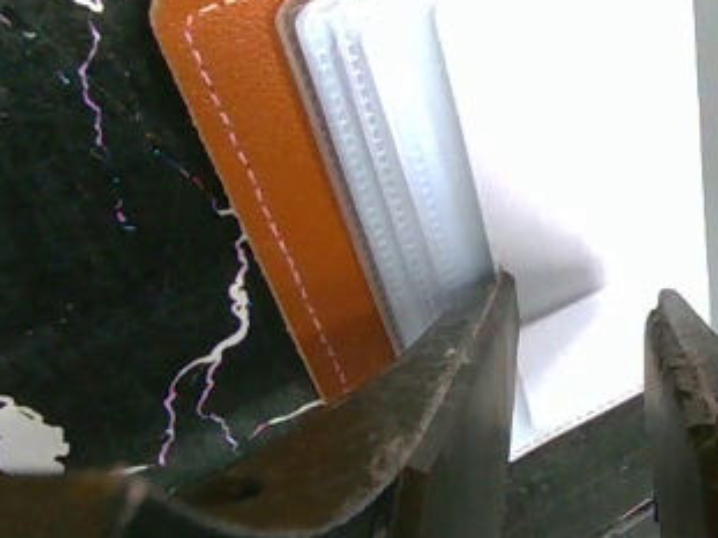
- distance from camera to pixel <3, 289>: 5 in.
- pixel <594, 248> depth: 6 in.
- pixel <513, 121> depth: 5 in.
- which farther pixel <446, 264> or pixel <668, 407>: Pixel <446, 264>.
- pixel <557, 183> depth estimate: 6 in.
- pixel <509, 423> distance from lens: 6 in.
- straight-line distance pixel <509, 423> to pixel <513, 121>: 2 in.
